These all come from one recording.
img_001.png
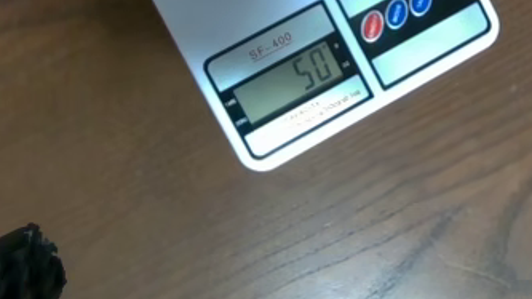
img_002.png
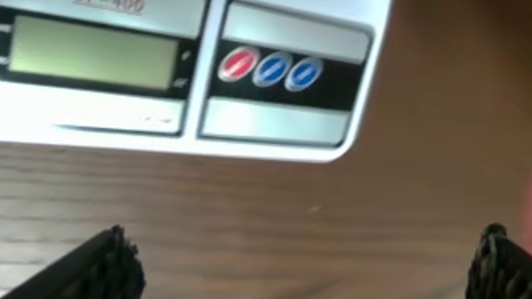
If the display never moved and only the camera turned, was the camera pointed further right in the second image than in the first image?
Yes

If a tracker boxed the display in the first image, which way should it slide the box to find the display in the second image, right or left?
Left

